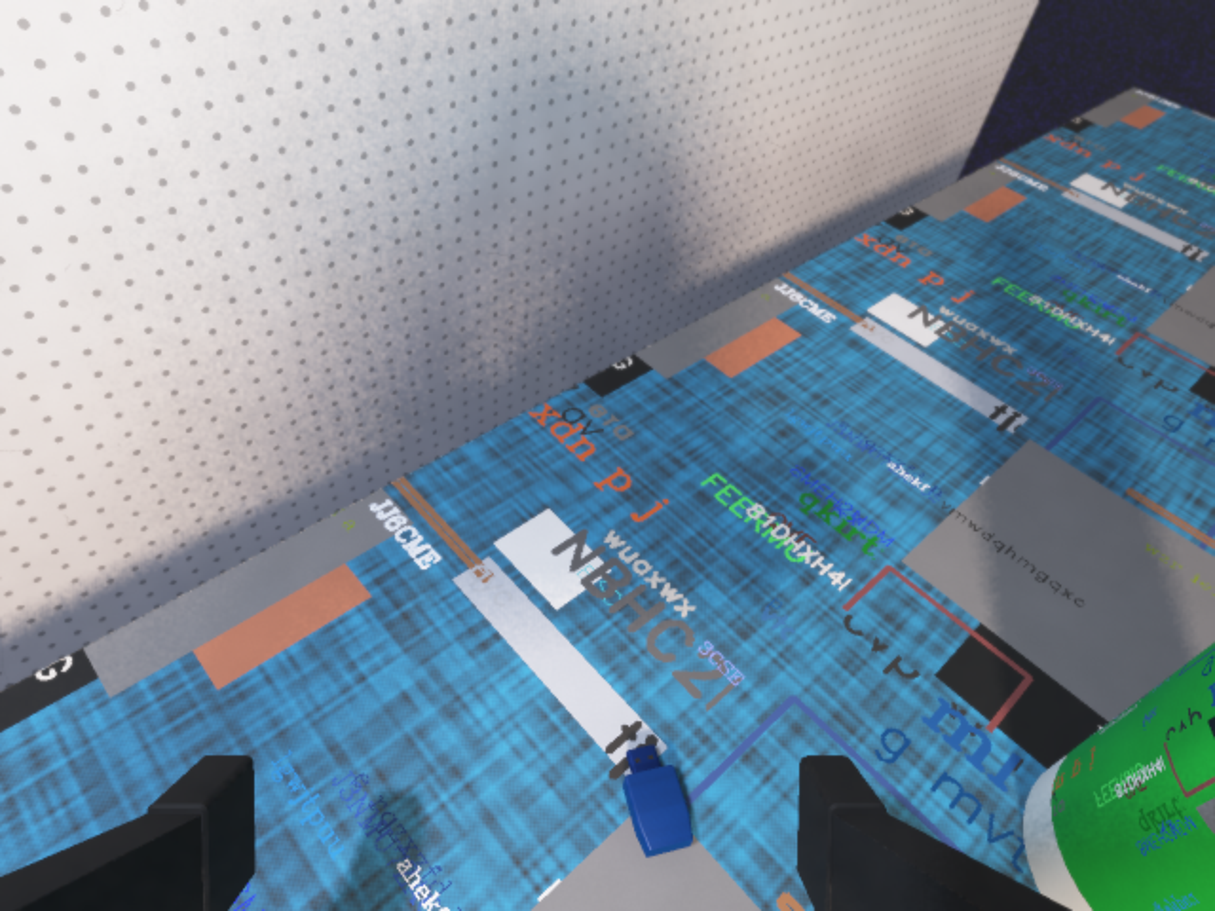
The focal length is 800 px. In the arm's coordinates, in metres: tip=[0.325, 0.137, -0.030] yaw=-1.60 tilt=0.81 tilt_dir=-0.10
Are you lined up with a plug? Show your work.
Plug: pixel (655, 803)
Spot straight below the gripper: (521, 908)
Offset right in the image ≈ 0.032 m
Offset up in the image ≈ 0.023 m
Image right, in the arm's axes = (cos(yaw), sin(yaw)) = (cos(-1.60), sin(-1.60)) = (-0.029, -1.000)
Image up, in the arm's axes = (-sin(yaw), cos(yaw)) = (1.000, -0.029)
Move = offset right × image right + offset up × image up = 0.032 × (-0.029, -1.000) + 0.023 × (1.000, -0.029) = (0.022, -0.033) m
Goal = tip + move = (0.325, 0.137) + (0.022, -0.033) = (0.347, 0.104) m
Distance to move = √(0.022² + (-0.033)²) = 0.040 m
Lined up (within 0.02 m)? 0.040 ≥ 0.02, so no
